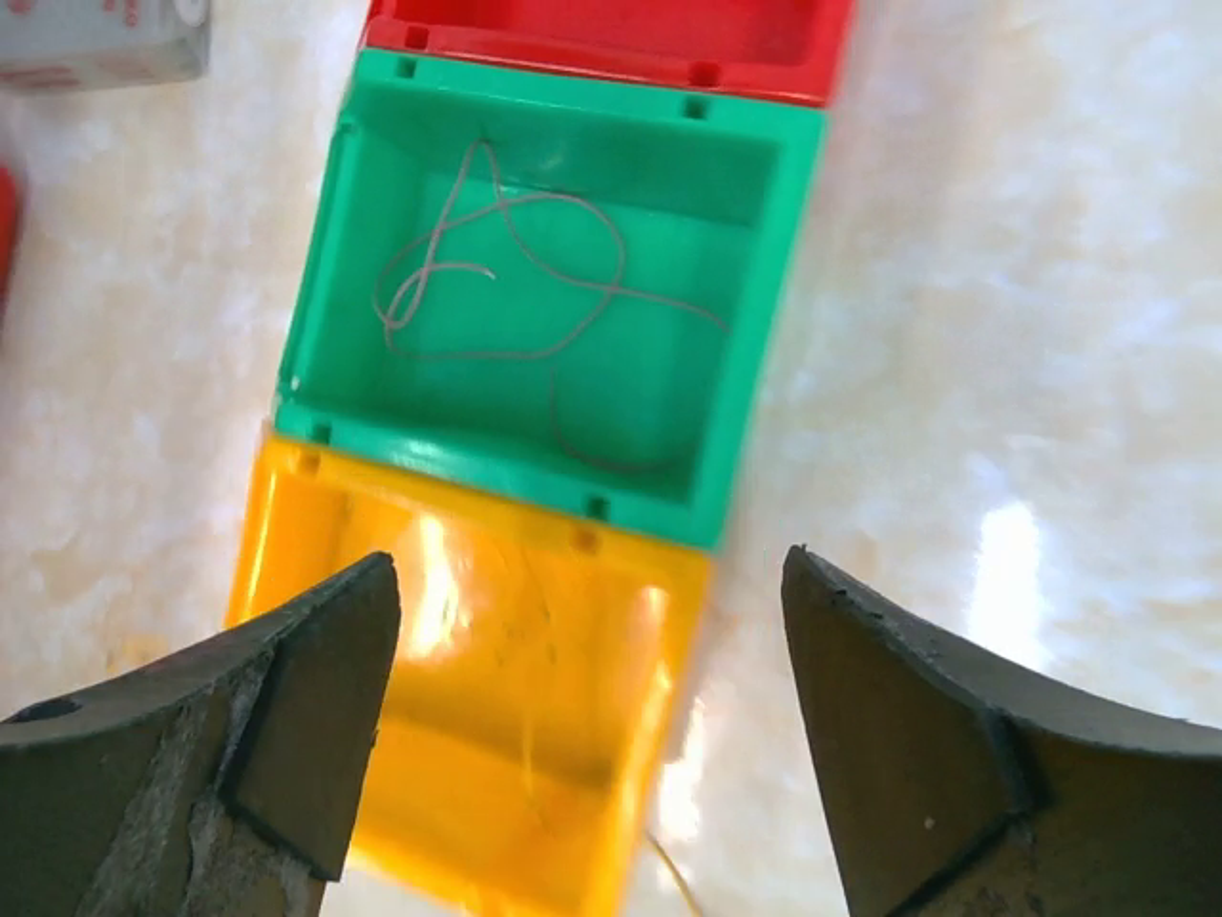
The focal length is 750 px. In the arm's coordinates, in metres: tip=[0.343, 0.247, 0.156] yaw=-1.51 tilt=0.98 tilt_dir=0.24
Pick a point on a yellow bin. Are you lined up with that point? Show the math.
Yellow bin: at (548, 625)
Spot straight below the gripper: (644, 556)
Error right in the image ≈ -0.053 m
Error up in the image ≈ -0.030 m
Image right, in the arm's axes = (cos(yaw), sin(yaw)) = (cos(-1.51), sin(-1.51)) = (0.061, -0.998)
Image up, in the arm's axes = (-sin(yaw), cos(yaw)) = (0.998, 0.061)
Move = error right × image right + error up × image up = -0.053 × (0.061, -0.998) + (-0.030) × (0.998, 0.061) = (-0.033, 0.051) m
Target = tip + move = (0.343, 0.247) + (-0.033, 0.051) = (0.310, 0.298) m
Length of the move = √((-0.033)² + 0.051²) = 0.061 m
Lined up (within 0.02 m)? 0.061 ≥ 0.02, so no
